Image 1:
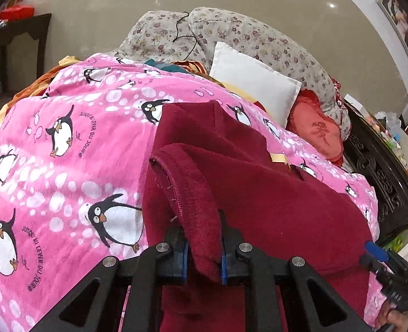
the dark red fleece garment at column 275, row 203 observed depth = 14.6 cm
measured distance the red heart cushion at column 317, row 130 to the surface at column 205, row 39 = 63.0 cm
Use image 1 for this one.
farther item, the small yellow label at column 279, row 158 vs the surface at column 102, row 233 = the small yellow label at column 279, row 158
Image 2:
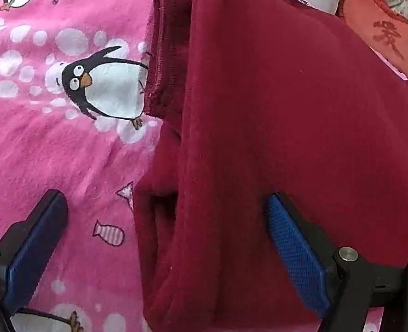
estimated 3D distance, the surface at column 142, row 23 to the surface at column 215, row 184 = 10.4 cm
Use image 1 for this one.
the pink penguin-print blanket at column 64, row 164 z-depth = 12.2 cm
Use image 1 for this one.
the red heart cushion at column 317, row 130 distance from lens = 66.0 cm
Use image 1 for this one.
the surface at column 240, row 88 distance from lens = 56.6 cm
